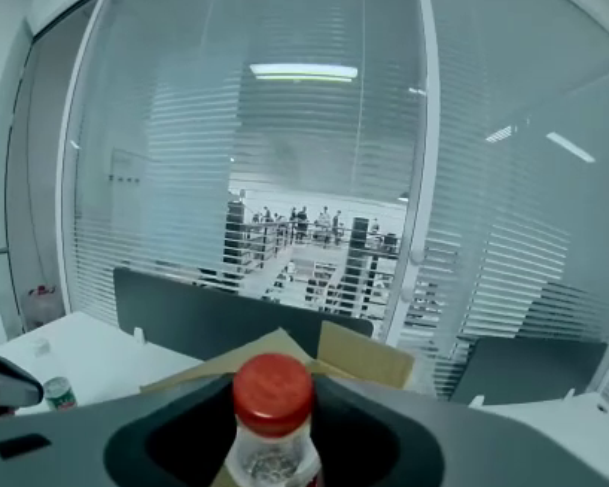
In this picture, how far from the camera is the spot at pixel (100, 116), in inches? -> 22.8 in
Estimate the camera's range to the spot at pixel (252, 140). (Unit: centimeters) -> 56.7 cm
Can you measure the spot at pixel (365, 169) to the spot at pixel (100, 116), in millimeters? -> 944 mm
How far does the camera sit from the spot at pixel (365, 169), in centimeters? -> 54.3 cm
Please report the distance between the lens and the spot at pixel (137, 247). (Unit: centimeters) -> 64.1 cm
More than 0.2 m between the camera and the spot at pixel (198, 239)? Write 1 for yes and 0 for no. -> 1
